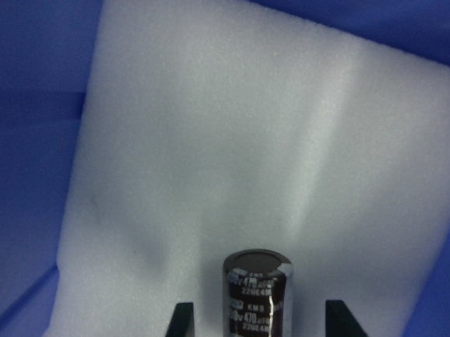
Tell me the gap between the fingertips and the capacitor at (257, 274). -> Measured at the fingertips, my distance to the capacitor at (257, 274) is 0.8in.
